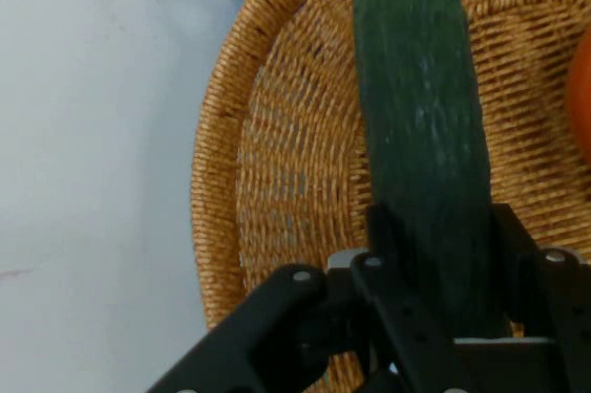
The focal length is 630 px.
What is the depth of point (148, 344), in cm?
33.8
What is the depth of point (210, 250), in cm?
28.6
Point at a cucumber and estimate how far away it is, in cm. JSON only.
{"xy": [416, 74], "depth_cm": 17.7}
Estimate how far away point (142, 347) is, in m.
0.339
